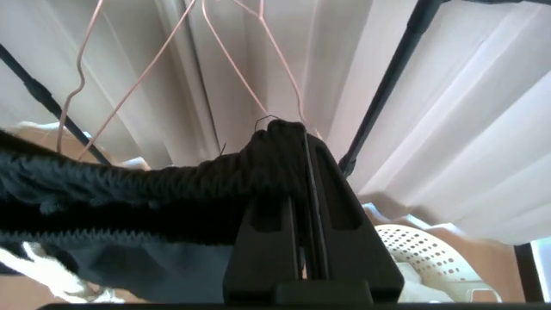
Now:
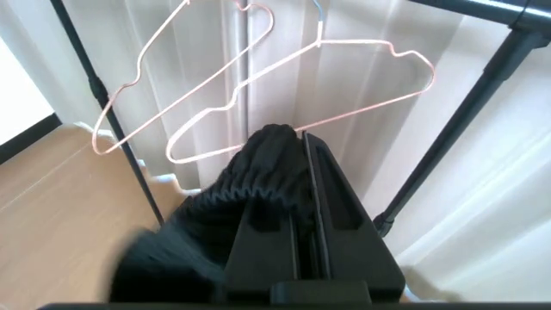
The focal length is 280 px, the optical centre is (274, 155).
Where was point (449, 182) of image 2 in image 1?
[400, 114]
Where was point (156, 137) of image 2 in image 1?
[114, 127]
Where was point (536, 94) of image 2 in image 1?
[459, 23]
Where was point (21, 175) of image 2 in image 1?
out of view
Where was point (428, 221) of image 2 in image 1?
[387, 150]
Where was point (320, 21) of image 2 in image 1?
out of view
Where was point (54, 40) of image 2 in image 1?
out of view
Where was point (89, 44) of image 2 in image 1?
[4, 39]
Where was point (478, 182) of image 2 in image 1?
[423, 108]
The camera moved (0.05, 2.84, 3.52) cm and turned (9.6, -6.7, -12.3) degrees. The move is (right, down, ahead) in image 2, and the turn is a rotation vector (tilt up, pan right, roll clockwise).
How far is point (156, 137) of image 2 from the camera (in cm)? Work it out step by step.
Match in image 1: (114, 127)
Lens distortion: small
Corrected for the turn = (114, 127) rotated by (-9.6, 6.7, 12.3) degrees = (160, 146)
Parallax in y = 146 - 137 = 9 px, too small to triangulate
Depth ≈ 127.6 cm
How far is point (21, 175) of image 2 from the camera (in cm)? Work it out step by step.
Match in image 1: out of view, so can't triangulate
Depth ≈ 148.2 cm
